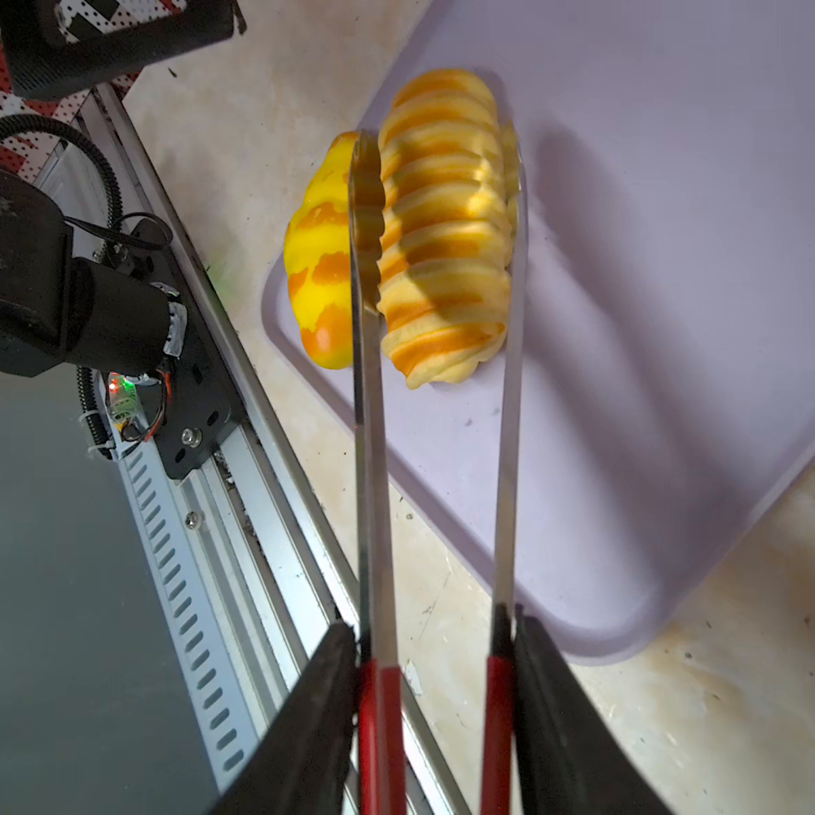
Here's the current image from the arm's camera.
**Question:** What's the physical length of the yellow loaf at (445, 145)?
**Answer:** approximately 0.138 m

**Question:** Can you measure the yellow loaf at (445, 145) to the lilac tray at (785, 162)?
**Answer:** approximately 0.136 m

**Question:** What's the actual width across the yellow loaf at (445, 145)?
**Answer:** approximately 0.058 m

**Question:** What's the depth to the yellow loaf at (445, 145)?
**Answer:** approximately 0.206 m

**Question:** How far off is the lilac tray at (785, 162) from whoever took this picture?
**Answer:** approximately 0.178 m

